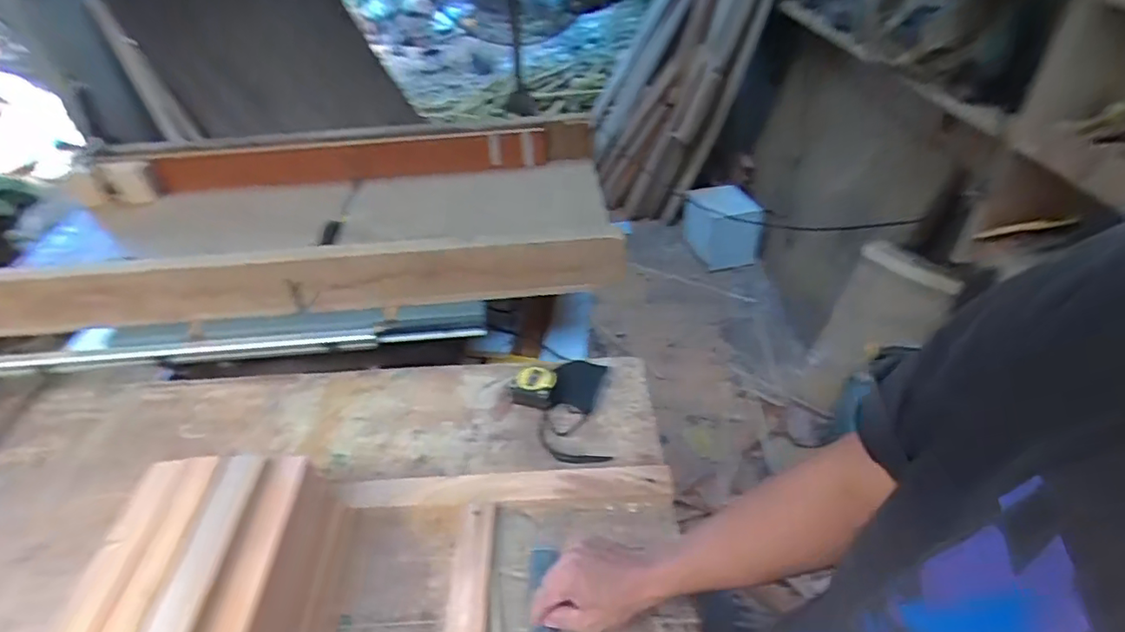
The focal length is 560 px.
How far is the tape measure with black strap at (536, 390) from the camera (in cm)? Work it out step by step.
Opposite edges: (510, 387), (555, 387)
Physical size ≈ 6.9 cm
Size in the image = 555 − 510 = 45 px
Depth = focal length × physical size ÷ size in the image = 560 × 6.9 ÷ 45 = 85.9 cm
